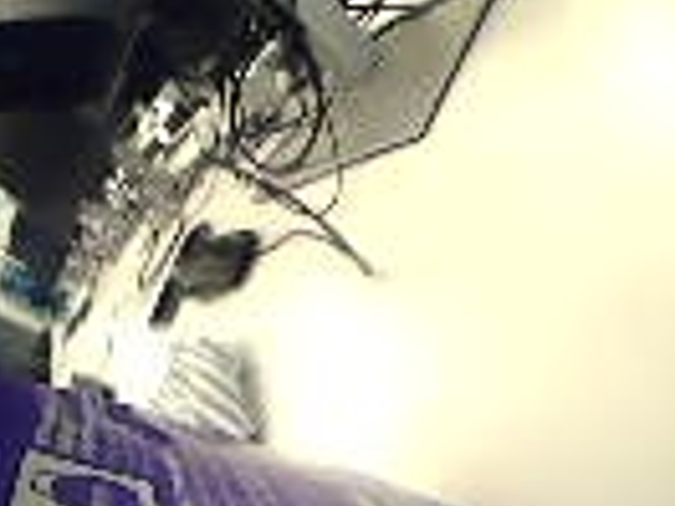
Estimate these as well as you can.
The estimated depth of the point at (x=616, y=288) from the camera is 12.5 cm.
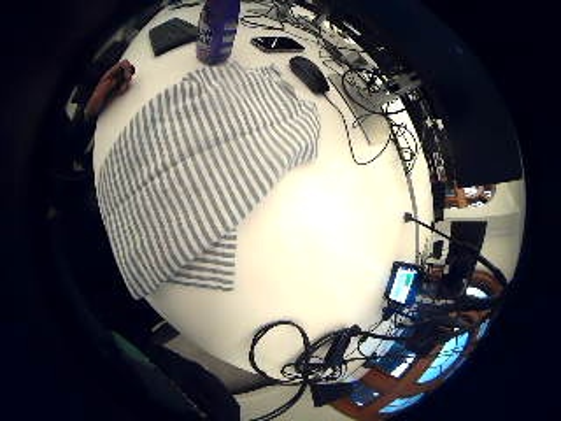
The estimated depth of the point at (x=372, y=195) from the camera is 28.2 cm.
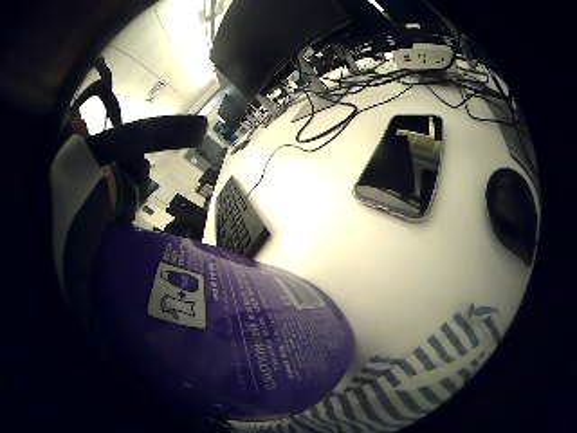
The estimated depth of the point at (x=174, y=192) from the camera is 241.0 cm.
